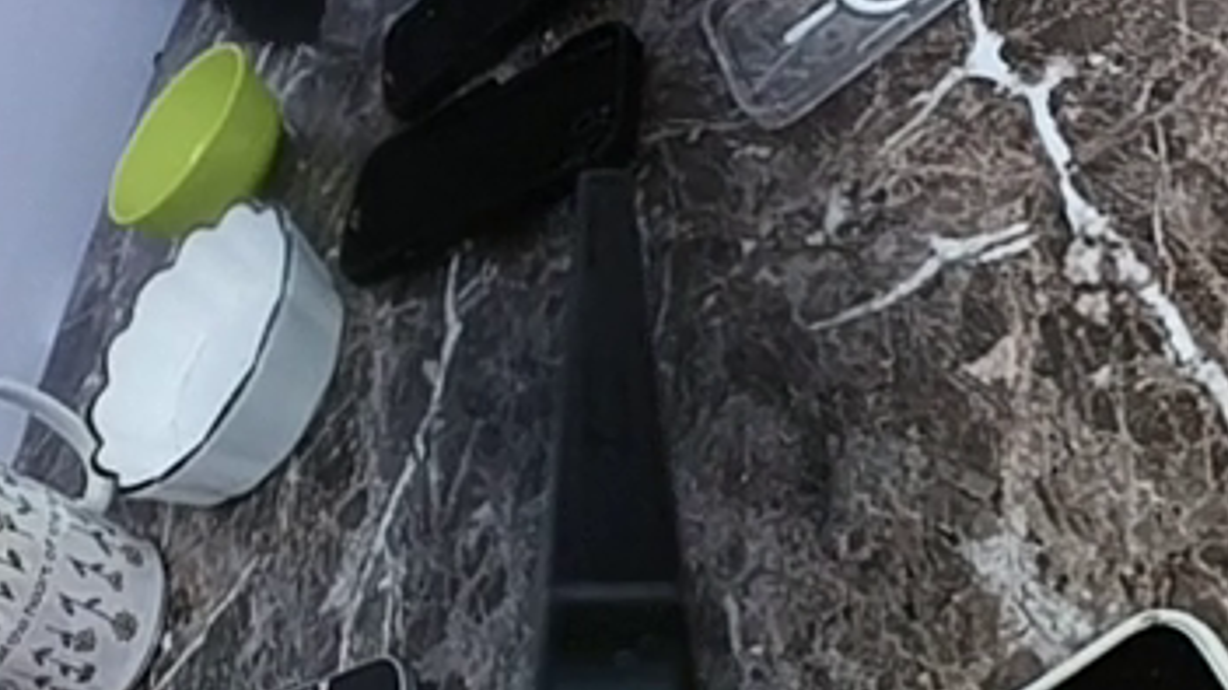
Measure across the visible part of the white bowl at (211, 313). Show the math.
Actual size ≈ 12.5 cm
Edges: (145, 500), (296, 231)
Apparent size = √((296 − 145)² + (500 − 231)²) = 308 px
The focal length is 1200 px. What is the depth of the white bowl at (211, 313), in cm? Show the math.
Depth = focal length × actual size ÷ apparent size = 1200 × 12.5 ÷ 308 = 48.7 cm
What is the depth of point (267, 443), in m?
0.46
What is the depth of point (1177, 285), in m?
0.27
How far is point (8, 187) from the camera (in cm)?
76.5
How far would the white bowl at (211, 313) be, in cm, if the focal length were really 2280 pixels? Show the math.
Depth = focal length × actual size ÷ apparent size = 2280 × 12.5 ÷ 308 = 92.5 cm
